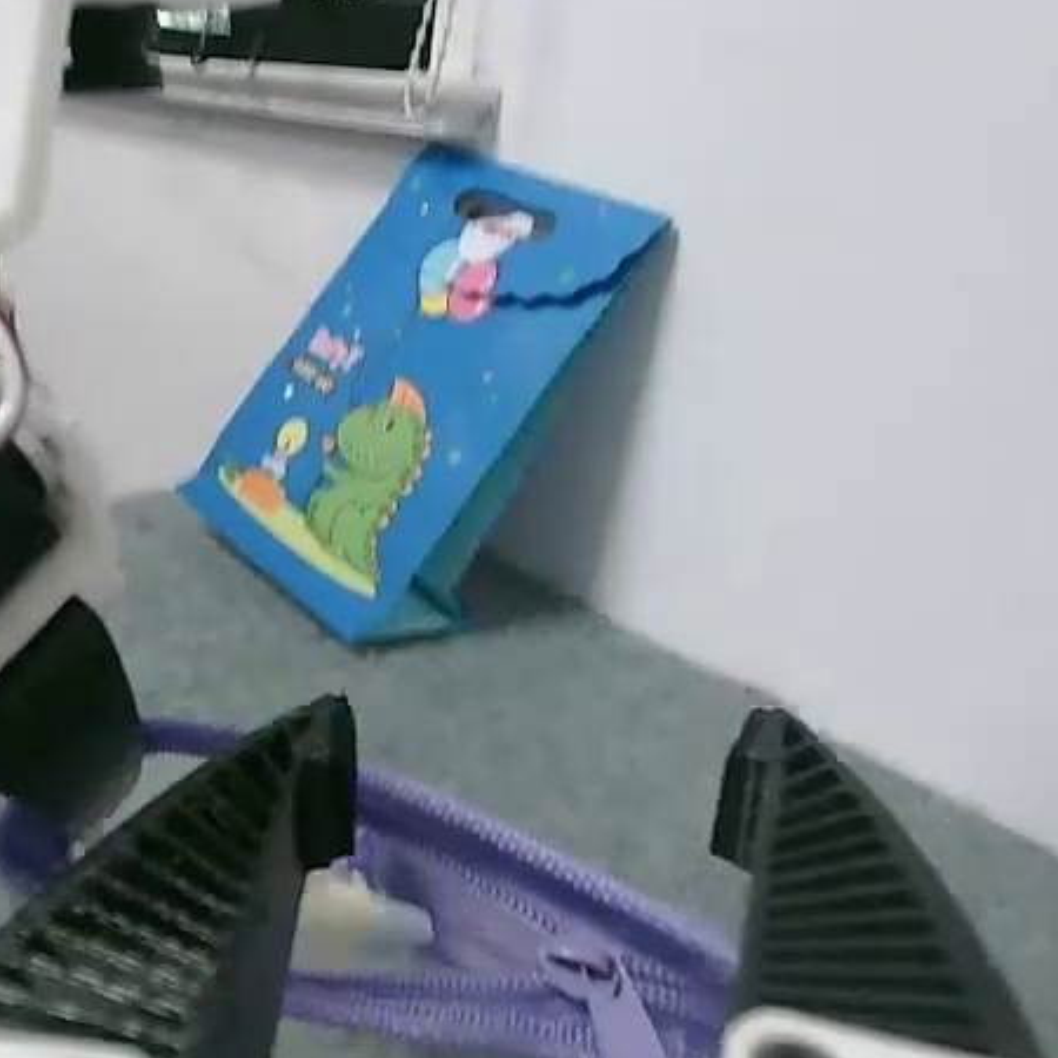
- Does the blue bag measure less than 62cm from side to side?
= Yes
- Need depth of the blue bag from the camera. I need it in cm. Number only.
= 54.1
